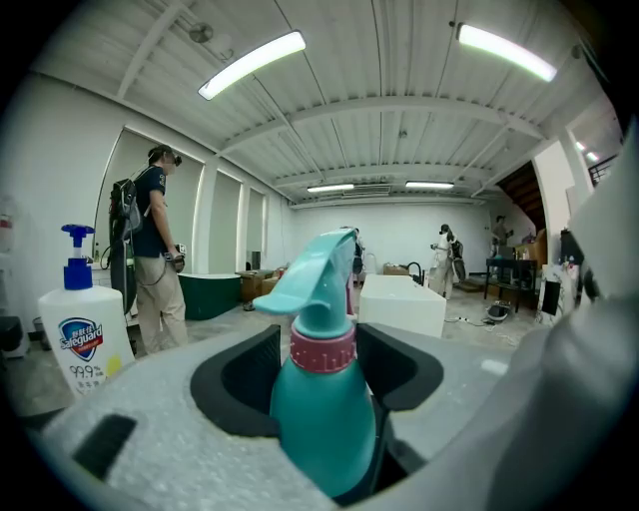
**Question:** Pixel 256,222 is how far from the camera, in feet? Use a full sentence.
**Answer:** The depth of pixel 256,222 is 12.2 ft.

**Question:** Pixel 263,273 is how far from the camera, in feet? Use a full sentence.
**Answer:** The depth of pixel 263,273 is 9.2 ft.

**Question:** Pixel 234,215 is how far from the camera, in feet? Use a full sentence.
**Answer:** The depth of pixel 234,215 is 9.8 ft.

**Question:** Pixel 230,223 is how far from the camera, in feet? Use a full sentence.
**Answer:** The depth of pixel 230,223 is 9.5 ft.

**Question:** Pixel 247,223 is how far from the camera, in feet? Use a full sentence.
**Answer:** The depth of pixel 247,223 is 10.8 ft.

